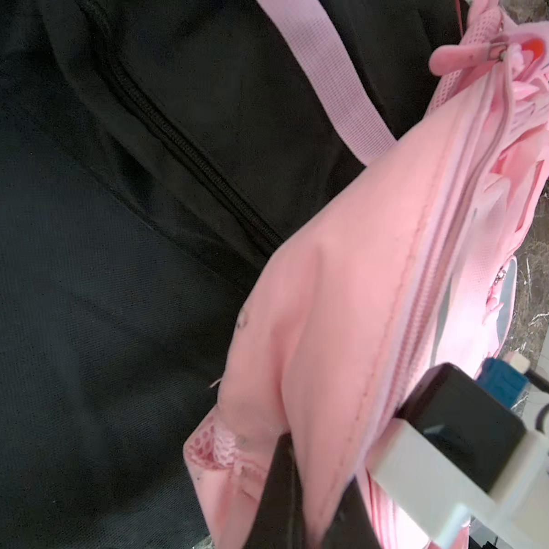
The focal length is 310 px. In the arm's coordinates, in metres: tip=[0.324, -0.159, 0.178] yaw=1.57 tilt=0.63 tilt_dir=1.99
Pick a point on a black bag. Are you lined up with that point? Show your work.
Black bag: pixel (16, 247)
Spot straight below the gripper: (207, 324)
Error right in the image ~ -0.078 m
Error up in the image ~ 0.052 m
Image right, in the arm's axes = (cos(yaw), sin(yaw)) = (cos(1.57), sin(1.57)) = (0.001, 1.000)
Image up, in the arm's axes = (-sin(yaw), cos(yaw)) = (-1.000, 0.001)
Move = error right * image right + error up * image up = -0.078 * (0.001, 1.000) + 0.052 * (-1.000, 0.001) = (-0.052, -0.078) m
New position = tip + move = (0.324, -0.159) + (-0.052, -0.078) = (0.272, -0.237) m
Length of the move = sqrt((-0.052)**2 + (-0.078)**2) = 0.094 m
Lined up (within 0.02 m)? 0.094 >= 0.02, so no
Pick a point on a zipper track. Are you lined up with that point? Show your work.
Zipper track: pixel (421, 294)
Spot straight below the gripper: (207, 324)
Error right in the image ~ 0.020 m
Error up in the image ~ 0.048 m
Image right, in the arm's axes = (cos(yaw), sin(yaw)) = (cos(1.57), sin(1.57)) = (0.001, 1.000)
Image up, in the arm's axes = (-sin(yaw), cos(yaw)) = (-1.000, 0.001)
Move = error right * image right + error up * image up = 0.020 * (0.001, 1.000) + 0.048 * (-1.000, 0.001) = (-0.048, 0.020) m
New position = tip + move = (0.324, -0.159) + (-0.048, 0.020) = (0.276, -0.139) m
Length of the move = sqrt((-0.048)**2 + 0.020**2) = 0.052 m
Lined up (within 0.02 m)? 0.052 >= 0.02, so no
